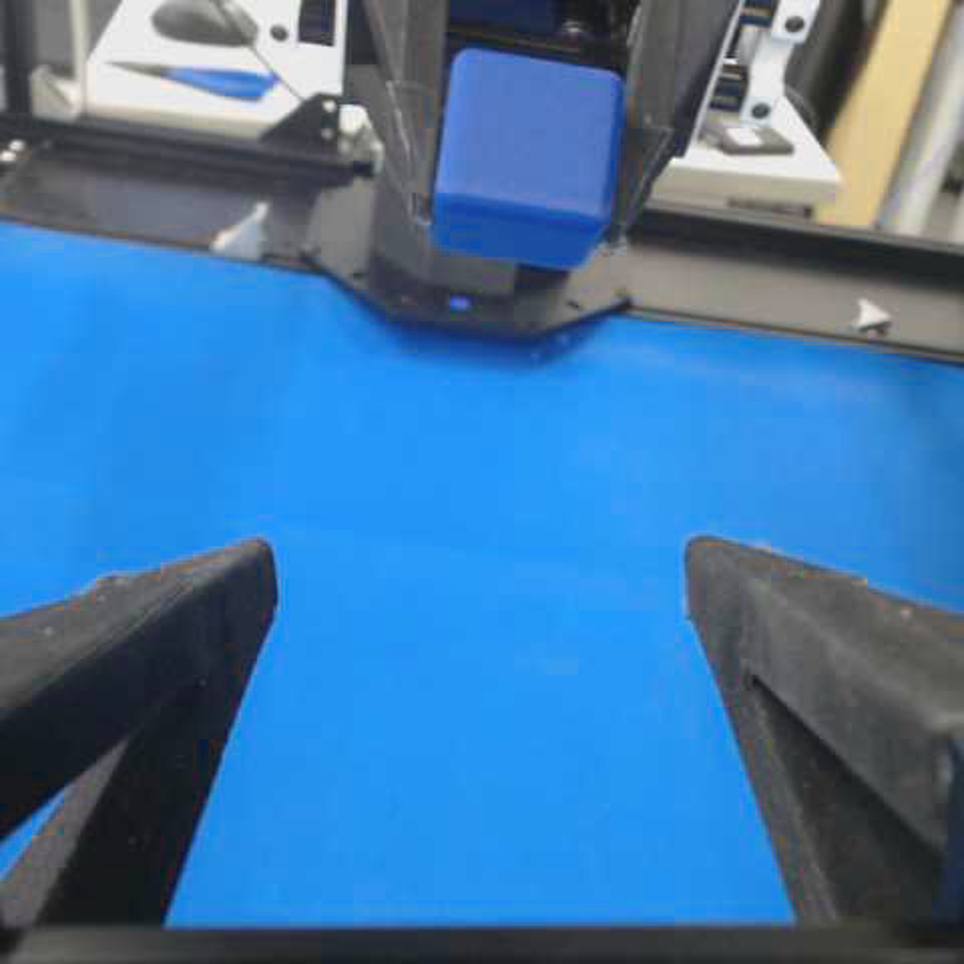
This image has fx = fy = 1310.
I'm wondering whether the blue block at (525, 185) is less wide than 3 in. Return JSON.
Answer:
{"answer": true}
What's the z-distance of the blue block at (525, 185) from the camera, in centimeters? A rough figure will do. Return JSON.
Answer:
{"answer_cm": 30}
